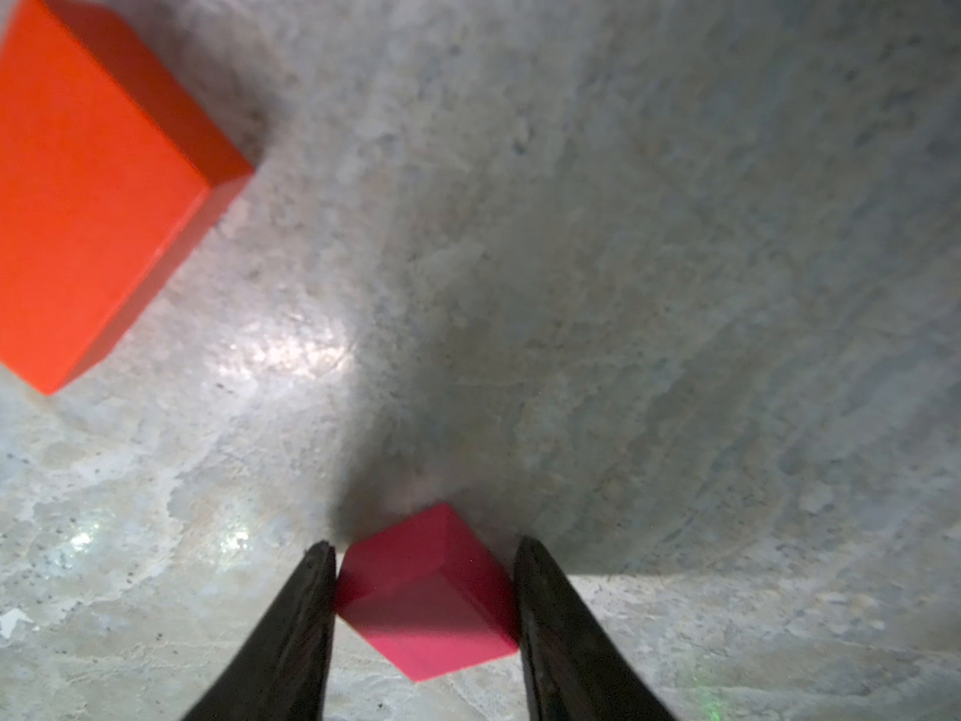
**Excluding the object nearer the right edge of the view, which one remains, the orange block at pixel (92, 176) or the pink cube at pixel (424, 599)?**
the orange block

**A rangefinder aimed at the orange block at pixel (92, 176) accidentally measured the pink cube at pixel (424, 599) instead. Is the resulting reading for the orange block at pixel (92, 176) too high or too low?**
too high

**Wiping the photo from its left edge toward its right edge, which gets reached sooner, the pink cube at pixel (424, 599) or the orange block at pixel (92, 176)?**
the orange block

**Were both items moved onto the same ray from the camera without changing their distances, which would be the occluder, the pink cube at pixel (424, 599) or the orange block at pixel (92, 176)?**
the orange block

